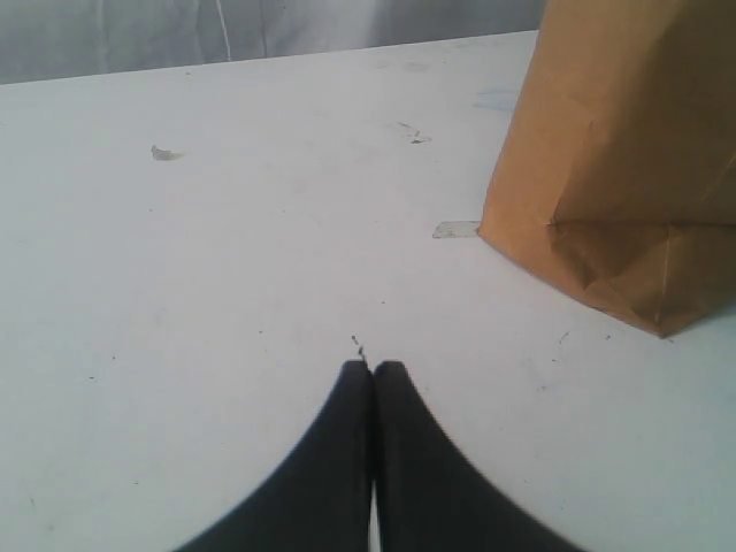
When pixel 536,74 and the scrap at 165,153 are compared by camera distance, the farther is the scrap at 165,153.
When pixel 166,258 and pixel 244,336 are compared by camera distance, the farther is pixel 166,258.
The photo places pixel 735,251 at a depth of 12.4 inches.
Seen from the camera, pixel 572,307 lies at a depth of 13.9 inches.
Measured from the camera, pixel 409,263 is 15.1 inches away.
